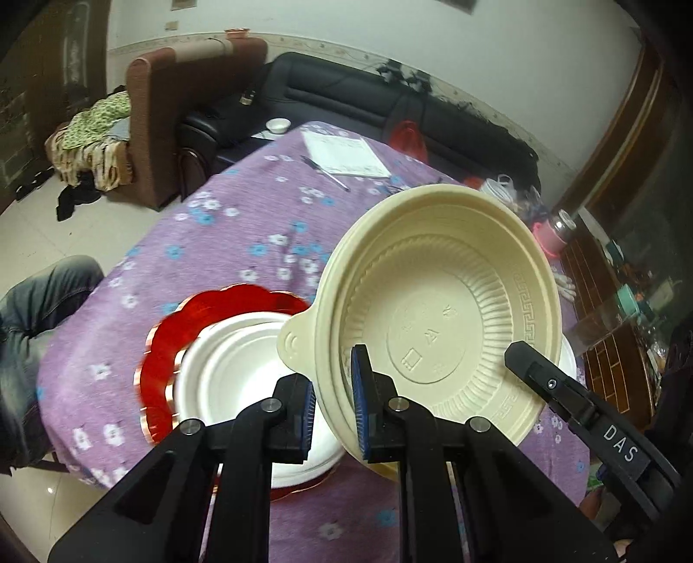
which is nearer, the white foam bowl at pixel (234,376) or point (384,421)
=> Going with point (384,421).
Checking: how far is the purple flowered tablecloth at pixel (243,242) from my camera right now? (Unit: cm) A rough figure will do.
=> Approximately 35 cm.
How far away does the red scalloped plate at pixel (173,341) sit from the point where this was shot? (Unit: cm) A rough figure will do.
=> Its depth is about 21 cm.
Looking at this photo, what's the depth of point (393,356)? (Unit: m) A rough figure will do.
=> 0.14 m.
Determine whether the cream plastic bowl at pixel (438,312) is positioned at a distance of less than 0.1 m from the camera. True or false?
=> false
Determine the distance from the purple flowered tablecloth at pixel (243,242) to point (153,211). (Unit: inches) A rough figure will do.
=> Approximately 54 in.
